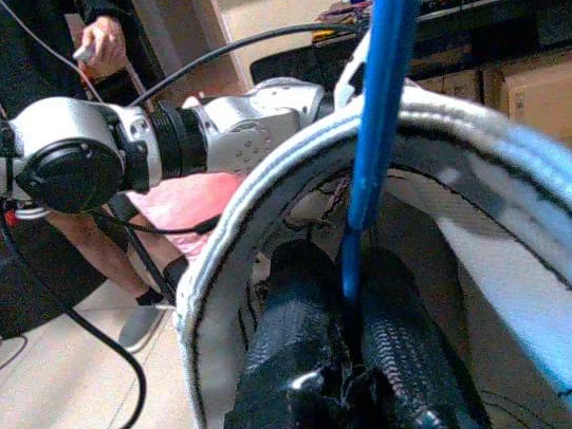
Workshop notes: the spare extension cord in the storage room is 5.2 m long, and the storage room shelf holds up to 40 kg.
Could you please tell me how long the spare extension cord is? According to the notes, the spare extension cord is 5.2 m long.
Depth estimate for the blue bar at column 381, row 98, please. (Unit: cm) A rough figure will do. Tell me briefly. That's 6 cm.
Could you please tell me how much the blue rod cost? I'm sorry, but the price of the blue rod can't be told from a photo.
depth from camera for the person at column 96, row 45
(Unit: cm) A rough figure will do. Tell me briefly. 86 cm, roughly.
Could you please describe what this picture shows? A close view past black gripper fingers shows a blue rod and a white, curved fabric-like edge, with a white and black robot arm and part of a person behind them.
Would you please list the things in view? Robot arm, black gripper fingers, blue rod, white curved material, cables, person, cardboard box
